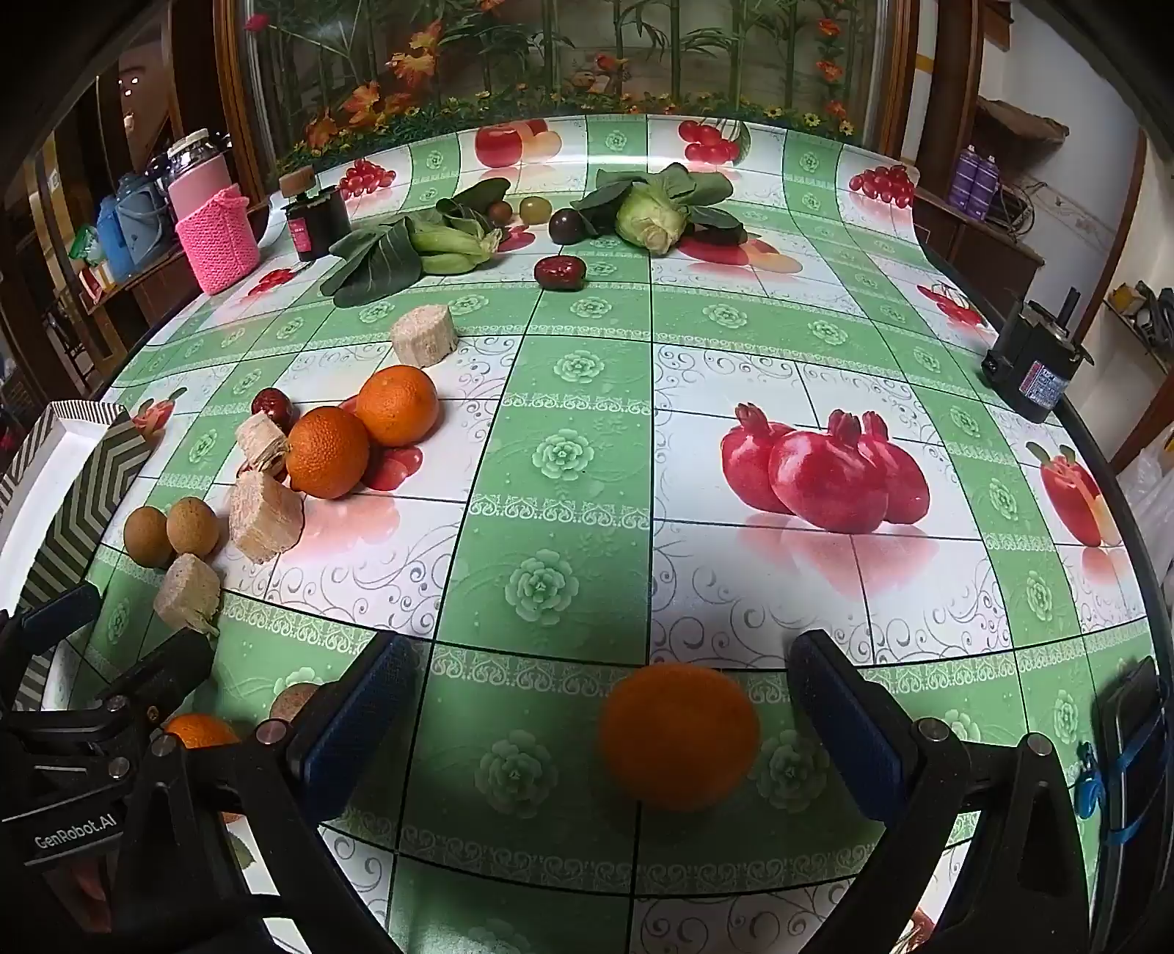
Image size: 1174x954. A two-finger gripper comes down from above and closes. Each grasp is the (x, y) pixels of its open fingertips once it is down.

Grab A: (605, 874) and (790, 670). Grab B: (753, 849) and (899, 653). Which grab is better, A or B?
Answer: A

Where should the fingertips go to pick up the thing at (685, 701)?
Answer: [[603, 649], [740, 831]]

